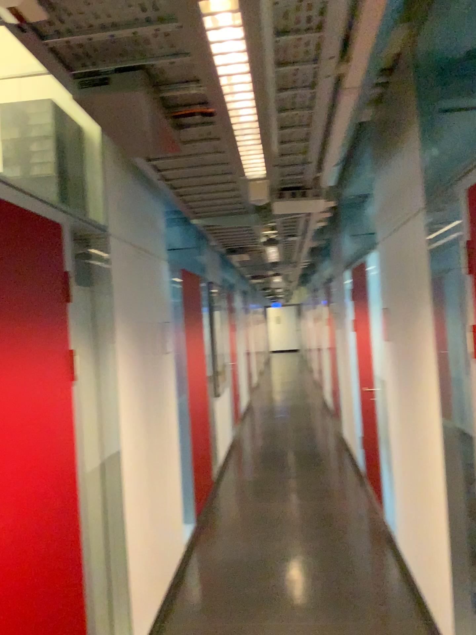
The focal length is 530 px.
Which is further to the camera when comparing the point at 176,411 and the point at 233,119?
the point at 176,411

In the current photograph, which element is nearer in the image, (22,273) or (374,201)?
(22,273)

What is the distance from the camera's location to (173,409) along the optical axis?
407cm

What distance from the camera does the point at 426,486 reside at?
2.57 meters

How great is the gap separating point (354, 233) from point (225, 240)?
1.05 m

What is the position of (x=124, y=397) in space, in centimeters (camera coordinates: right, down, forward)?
(-58, 45, 274)

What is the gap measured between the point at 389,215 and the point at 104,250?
148cm

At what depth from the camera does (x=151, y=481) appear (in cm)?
317

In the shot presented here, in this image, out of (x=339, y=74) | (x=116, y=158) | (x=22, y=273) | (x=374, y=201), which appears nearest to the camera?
(x=339, y=74)

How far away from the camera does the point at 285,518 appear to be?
14.2 feet

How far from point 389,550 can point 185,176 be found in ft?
9.46

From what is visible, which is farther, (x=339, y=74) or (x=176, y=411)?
(x=176, y=411)

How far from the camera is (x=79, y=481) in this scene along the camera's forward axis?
240 centimetres

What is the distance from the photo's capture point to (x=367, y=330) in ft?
12.8

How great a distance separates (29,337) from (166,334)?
2143 mm

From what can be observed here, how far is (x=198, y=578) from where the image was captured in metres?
3.43

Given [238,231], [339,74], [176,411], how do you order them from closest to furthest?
1. [339,74]
2. [238,231]
3. [176,411]

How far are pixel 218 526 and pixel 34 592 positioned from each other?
2776 millimetres

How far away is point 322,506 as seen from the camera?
178 inches

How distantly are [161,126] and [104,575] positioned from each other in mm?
2064

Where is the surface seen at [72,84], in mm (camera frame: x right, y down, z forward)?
(-398, -545, 1273)

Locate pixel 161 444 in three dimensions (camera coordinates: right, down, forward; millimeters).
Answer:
(-508, 895, 3545)

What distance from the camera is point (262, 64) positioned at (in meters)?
1.26
